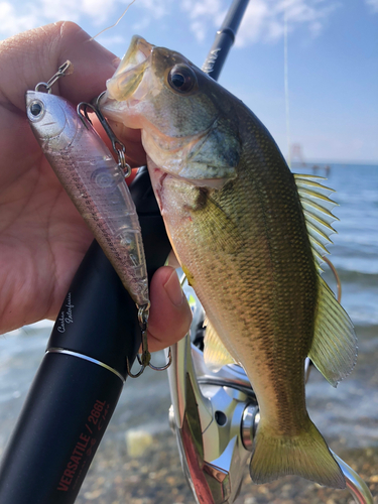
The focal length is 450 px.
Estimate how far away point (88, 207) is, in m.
0.13
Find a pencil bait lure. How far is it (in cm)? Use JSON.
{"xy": [93, 185], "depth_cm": 12.5}
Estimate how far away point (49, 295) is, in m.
0.17
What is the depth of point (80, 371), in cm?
12.1
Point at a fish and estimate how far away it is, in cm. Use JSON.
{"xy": [241, 248], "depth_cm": 13.9}
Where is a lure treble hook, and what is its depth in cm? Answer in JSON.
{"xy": [108, 131], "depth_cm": 13.2}
